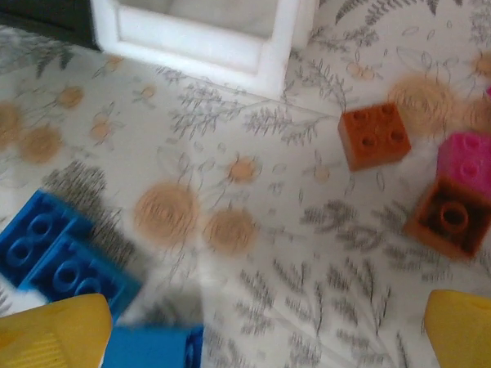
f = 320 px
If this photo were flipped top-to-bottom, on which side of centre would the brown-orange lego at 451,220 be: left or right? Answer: right
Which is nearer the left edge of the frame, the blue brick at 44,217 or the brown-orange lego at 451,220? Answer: the blue brick
